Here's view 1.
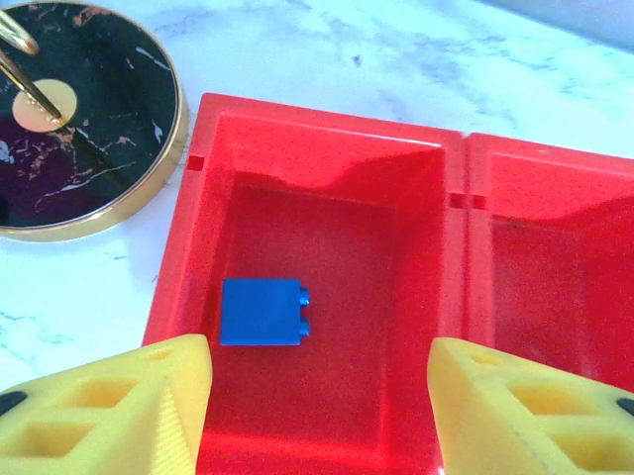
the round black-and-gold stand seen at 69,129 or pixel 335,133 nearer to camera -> Pixel 335,133.
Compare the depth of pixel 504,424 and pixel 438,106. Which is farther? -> Pixel 438,106.
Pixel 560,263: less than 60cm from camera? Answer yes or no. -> Yes.
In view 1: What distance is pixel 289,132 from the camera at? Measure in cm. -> 17.6cm.
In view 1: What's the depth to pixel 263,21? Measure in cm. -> 28.0cm.
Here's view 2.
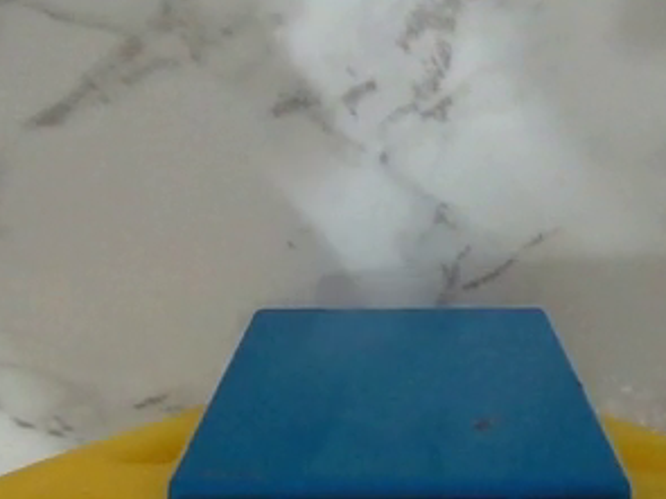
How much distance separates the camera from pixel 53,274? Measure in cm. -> 11.0cm.
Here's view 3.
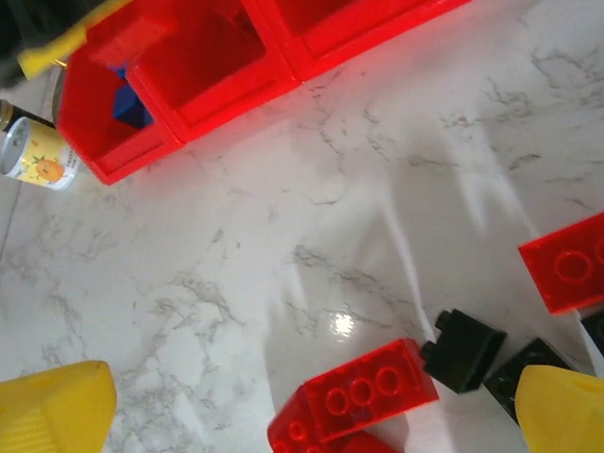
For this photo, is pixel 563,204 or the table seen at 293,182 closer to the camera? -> Pixel 563,204.
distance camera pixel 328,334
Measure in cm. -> 25.1cm.
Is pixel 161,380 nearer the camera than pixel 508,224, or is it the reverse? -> Pixel 508,224.
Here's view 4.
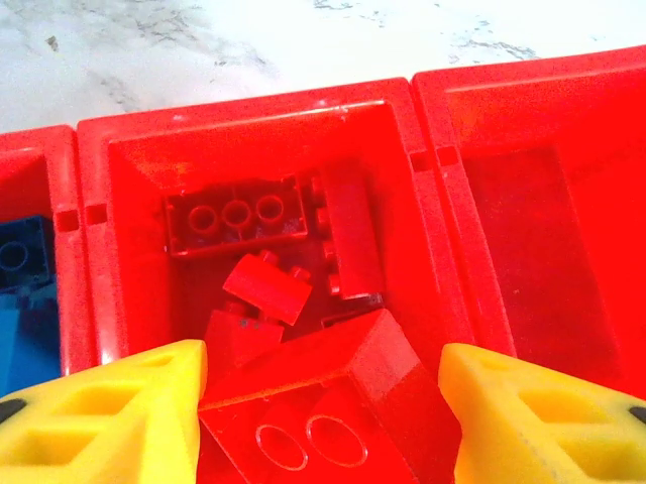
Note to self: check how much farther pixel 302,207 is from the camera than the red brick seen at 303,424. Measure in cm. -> 10.0cm.
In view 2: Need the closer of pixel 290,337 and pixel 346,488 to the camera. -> Pixel 346,488.
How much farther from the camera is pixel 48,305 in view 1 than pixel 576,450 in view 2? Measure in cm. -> 14.7cm.
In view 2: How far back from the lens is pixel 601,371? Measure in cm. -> 11.2cm.
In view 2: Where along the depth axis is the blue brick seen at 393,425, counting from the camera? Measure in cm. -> 7.2cm.
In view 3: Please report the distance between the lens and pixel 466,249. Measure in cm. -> 21.3cm.
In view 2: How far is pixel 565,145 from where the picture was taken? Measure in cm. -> 10.5cm.
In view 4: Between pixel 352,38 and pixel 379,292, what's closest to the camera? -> Pixel 379,292.
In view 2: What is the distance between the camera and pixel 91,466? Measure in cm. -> 8.1cm.
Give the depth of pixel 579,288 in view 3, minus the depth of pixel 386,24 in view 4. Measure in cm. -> -7.9cm.
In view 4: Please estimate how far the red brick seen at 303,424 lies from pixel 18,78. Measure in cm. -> 24.7cm.
